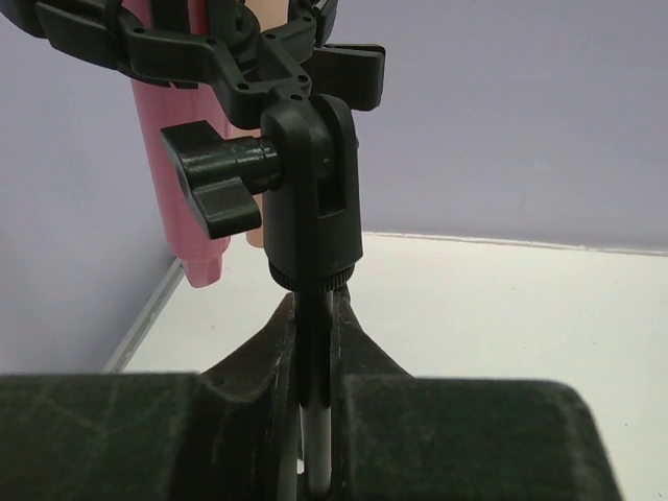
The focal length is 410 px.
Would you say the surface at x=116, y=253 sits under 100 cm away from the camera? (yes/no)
Yes
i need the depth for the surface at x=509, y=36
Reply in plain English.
The camera is separated from the surface at x=509, y=36 by 46.8 cm.
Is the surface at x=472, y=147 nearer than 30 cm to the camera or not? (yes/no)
No
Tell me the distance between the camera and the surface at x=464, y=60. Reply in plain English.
The surface at x=464, y=60 has a depth from the camera of 48.7 cm.
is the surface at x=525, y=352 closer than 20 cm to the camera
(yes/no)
No
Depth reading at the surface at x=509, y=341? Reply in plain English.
In camera coordinates, the surface at x=509, y=341 has a depth of 45.5 cm.
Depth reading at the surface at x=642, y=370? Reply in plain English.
Seen from the camera, the surface at x=642, y=370 lies at a depth of 42.5 cm.
